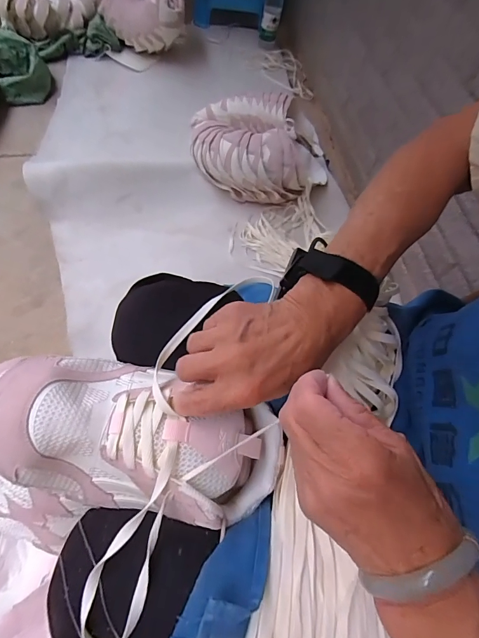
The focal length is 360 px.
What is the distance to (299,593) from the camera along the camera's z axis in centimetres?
28.8

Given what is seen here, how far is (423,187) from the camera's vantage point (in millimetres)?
283

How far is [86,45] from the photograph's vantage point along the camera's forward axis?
4.022 ft

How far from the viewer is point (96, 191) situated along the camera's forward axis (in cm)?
92.7

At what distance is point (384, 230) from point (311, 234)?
2.306ft

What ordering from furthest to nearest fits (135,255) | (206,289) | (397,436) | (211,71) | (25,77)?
(211,71) → (25,77) → (135,255) → (206,289) → (397,436)

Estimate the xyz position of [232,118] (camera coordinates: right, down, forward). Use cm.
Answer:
(-1.9, -56.9, 97.5)

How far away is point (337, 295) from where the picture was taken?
0.271 m

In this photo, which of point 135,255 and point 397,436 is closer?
point 397,436

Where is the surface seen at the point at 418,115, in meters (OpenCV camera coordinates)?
(0.376, -0.432, 0.729)

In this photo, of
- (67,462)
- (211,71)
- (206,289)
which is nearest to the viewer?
(67,462)

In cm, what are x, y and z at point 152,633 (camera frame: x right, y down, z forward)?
(-6.0, 21.5, 27.5)

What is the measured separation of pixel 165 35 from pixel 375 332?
4.429 ft

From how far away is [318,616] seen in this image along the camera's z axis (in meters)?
0.286

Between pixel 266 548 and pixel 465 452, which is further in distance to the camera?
pixel 266 548

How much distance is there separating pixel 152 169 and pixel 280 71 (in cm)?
74.1

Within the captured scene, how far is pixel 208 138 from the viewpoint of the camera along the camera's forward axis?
90.3 cm

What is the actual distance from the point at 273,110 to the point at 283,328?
92.8 cm

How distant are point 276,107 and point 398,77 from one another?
33.7 centimetres

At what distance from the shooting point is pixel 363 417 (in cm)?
22.7

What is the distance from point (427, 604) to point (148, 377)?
23.8 cm

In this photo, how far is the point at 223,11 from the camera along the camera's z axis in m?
1.374
